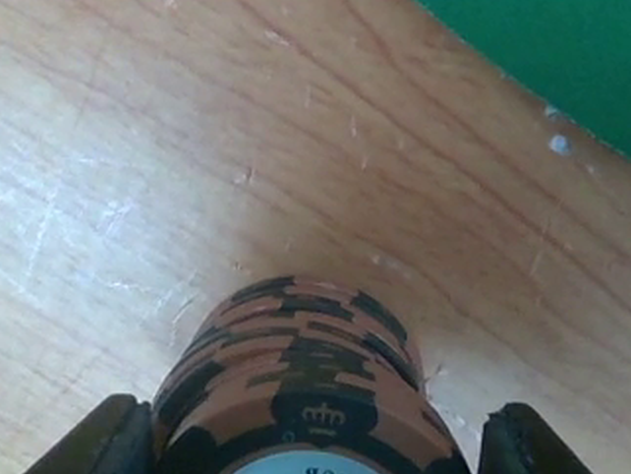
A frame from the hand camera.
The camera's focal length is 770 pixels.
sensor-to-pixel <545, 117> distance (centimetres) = 11.4
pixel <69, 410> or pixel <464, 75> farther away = pixel <69, 410>
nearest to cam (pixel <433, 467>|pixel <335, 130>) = pixel <433, 467>
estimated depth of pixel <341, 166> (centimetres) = 11.8
